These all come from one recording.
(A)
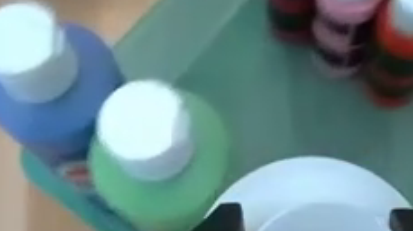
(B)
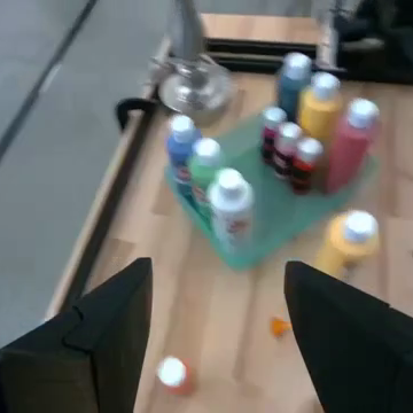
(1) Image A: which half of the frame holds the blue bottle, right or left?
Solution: left
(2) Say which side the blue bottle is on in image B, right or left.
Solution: right
